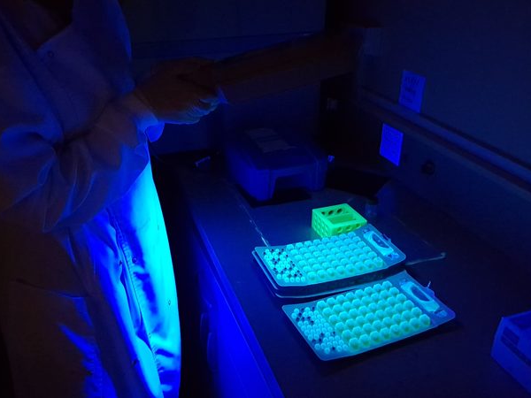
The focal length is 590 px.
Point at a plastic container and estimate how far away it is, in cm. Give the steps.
Position in the image: (367, 317)
Edge pixels: (298, 330), (445, 305)
Size in the image = sqrt((445 - 298)^2 + (330 - 305)^2) = 149 px
Actual size ≈ 31.9 cm
Distance = focal length * actual size / size in the image = 590 * 31.9 / 149 = 126.3 cm
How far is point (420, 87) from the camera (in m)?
1.662
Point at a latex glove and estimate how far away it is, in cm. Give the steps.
Position in the image: (178, 93)
Edge pixels: (146, 78), (214, 109)
Size in the image = sqrt((214 - 146)^2 + (109 - 78)^2) = 75 px
Actual size ≈ 17.5 cm
Distance = focal length * actual size / size in the image = 590 * 17.5 / 75 = 137.7 cm
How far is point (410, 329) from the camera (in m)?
1.231
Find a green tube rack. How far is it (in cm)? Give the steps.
Position in the image: (335, 220)
Edge pixels: (311, 221), (365, 218)
Size in the image = sqrt((365 - 311)^2 + (221 - 218)^2) = 54 px
Actual size ≈ 14.2 cm
Distance = focal length * actual size / size in the image = 590 * 14.2 / 54 = 155.1 cm
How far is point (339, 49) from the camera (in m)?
1.328
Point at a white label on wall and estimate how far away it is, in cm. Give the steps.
Position in the image: (411, 90)
Edge pixels: (411, 72), (411, 109)
Size in the image = 109 - 72 = 37 px
Actual size ≈ 10.8 cm
Distance = focal length * actual size / size in the image = 590 * 10.8 / 37 = 172.2 cm
